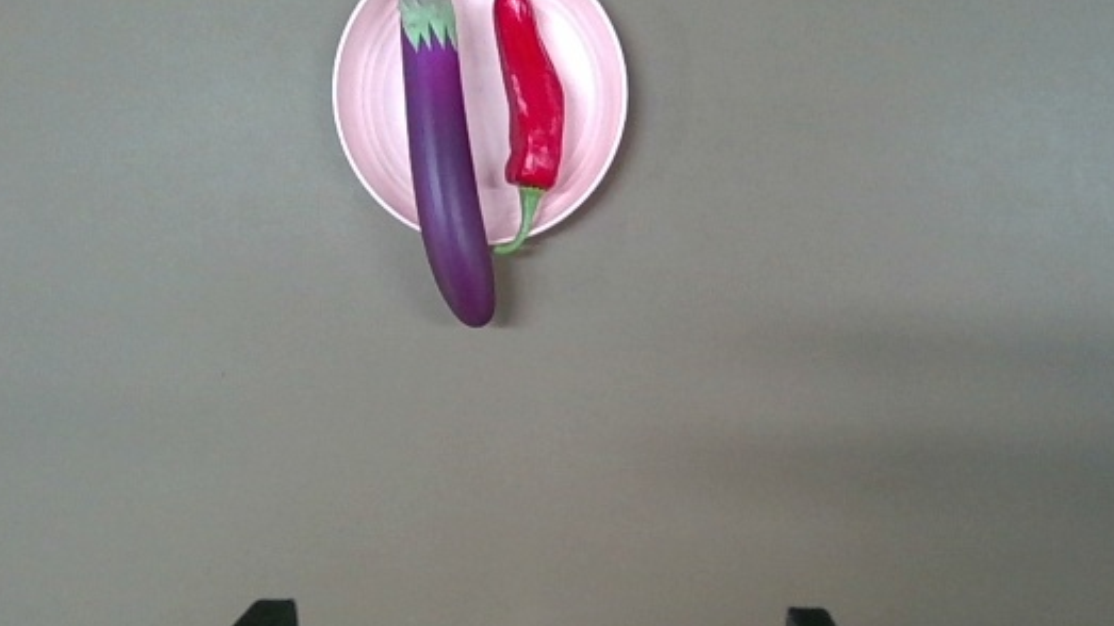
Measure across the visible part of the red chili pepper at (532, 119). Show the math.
True size ≈ 3.5 cm
Opposite edges: (510, 119), (563, 119)
Size in the image = 563 - 510 = 53 px
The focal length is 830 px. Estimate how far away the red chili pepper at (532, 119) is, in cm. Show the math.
Distance = focal length × true size / size in the image = 830 × 3.5 / 53 = 54.8 cm
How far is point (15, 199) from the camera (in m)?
0.601
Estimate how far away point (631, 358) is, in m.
0.593
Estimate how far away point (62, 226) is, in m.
0.602
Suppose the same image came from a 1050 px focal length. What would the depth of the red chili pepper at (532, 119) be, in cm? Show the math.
Distance = focal length × true size / size in the image = 1050 × 3.5 / 53 = 69.3 cm
